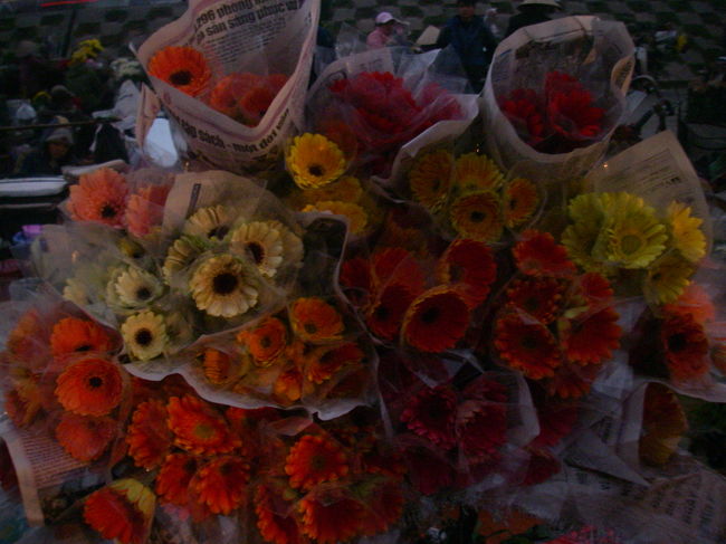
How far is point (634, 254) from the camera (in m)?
1.040
